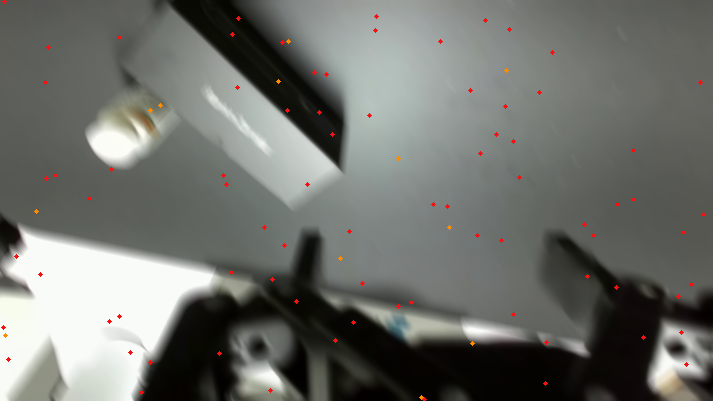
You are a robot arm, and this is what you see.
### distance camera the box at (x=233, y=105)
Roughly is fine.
0.37 m

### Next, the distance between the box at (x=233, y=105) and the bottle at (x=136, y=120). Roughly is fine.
0.11 m

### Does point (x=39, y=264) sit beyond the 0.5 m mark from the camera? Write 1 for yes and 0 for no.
1

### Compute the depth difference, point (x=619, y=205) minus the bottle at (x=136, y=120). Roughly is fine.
0.14 m

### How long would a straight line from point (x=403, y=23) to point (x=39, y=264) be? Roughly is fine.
0.68 m

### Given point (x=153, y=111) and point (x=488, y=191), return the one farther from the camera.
Point (x=488, y=191)

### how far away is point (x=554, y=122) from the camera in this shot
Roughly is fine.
0.47 m

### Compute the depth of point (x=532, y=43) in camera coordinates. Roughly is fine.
0.42 m

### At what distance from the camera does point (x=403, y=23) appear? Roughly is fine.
0.41 m

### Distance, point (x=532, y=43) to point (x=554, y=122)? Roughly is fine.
0.10 m

